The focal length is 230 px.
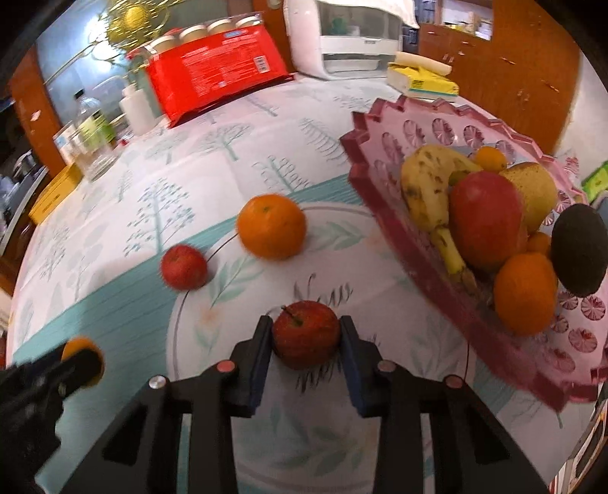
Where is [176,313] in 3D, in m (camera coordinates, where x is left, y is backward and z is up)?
(0.089, -0.142, -0.037)

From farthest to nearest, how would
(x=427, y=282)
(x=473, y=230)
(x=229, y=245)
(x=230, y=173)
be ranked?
(x=230, y=173), (x=229, y=245), (x=473, y=230), (x=427, y=282)

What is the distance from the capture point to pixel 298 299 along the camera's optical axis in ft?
0.467

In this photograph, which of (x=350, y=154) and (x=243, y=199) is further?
(x=243, y=199)

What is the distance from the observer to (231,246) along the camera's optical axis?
168 mm

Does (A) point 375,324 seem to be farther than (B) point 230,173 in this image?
No

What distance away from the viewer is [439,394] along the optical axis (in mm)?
62

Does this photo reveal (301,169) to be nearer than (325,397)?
No

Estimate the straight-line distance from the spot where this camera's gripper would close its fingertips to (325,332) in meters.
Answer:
0.027

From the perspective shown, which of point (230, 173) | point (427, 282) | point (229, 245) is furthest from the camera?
point (230, 173)

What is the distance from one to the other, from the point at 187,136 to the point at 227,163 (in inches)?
5.99

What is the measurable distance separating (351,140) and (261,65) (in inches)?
17.08

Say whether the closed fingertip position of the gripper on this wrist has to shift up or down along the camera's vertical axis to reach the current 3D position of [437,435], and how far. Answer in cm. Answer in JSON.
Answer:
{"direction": "down", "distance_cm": 2.2}

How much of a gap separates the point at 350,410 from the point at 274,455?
4.9cm

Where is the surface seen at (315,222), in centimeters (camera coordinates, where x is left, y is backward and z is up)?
(-0.8, -17.5, 2.9)

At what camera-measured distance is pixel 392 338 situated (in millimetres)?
124

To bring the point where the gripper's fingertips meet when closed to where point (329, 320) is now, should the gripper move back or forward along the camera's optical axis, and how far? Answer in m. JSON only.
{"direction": "back", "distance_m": 0.022}

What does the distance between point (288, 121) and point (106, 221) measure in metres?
0.277

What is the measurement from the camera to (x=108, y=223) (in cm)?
20.7

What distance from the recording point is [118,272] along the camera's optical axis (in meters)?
0.165

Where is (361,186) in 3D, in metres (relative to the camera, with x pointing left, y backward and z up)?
(-0.023, -0.091, 0.031)

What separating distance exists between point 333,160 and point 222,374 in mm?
213

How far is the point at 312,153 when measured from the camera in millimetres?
228

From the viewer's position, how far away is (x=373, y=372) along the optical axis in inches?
3.01

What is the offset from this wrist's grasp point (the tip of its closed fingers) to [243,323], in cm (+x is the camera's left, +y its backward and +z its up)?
(3.9, -0.7, -0.2)

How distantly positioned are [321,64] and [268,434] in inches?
22.74

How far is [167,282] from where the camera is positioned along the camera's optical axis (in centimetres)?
13.4
